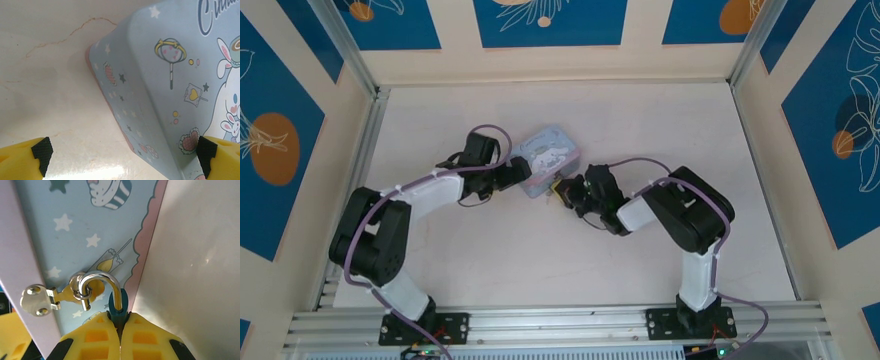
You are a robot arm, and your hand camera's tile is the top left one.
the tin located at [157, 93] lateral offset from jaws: Right by 0.017 m
